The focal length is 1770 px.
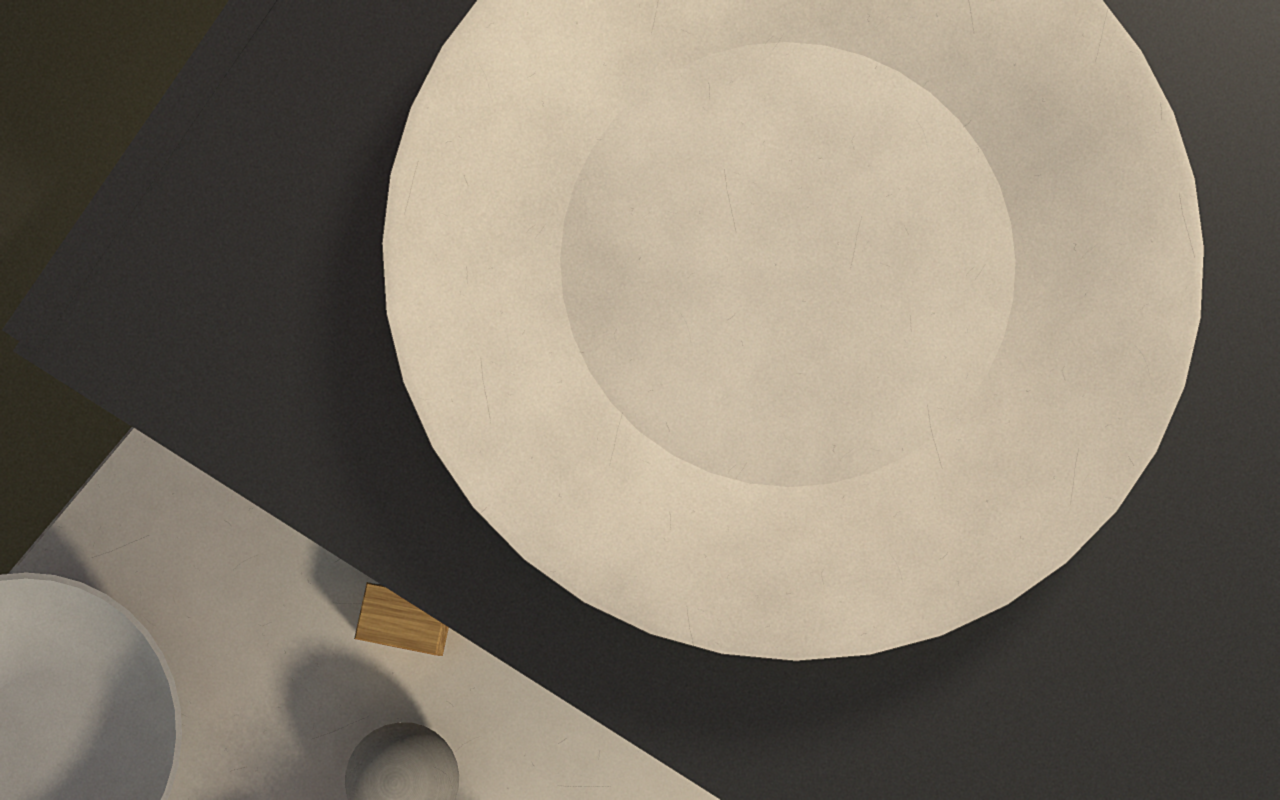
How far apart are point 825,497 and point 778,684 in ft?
0.18

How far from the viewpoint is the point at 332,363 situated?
0.53 m

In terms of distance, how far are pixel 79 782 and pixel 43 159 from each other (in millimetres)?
362

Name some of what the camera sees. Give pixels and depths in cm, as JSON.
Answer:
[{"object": "block", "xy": [398, 623], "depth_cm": 89.7}, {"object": "ball", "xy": [402, 765], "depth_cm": 86.3}]

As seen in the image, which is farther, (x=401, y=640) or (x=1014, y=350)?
(x=401, y=640)

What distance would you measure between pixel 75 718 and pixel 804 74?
22.56 inches

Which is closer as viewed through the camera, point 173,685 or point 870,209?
point 870,209

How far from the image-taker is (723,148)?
537 mm

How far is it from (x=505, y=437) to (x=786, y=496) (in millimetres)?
84

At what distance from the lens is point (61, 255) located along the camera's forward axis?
1.757 feet

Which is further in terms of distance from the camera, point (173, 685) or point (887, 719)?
point (173, 685)

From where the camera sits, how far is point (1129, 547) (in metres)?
0.52

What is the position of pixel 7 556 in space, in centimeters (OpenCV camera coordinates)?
(-50.9, 12.6, 142.7)

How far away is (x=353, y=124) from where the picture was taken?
54.2cm

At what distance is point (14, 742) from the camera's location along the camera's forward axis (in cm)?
91.5

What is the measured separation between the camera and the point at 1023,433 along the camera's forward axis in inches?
20.39

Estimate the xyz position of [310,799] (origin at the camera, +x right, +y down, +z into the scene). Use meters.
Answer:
(-0.170, 0.206, 0.915)

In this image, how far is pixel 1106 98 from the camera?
52.5cm
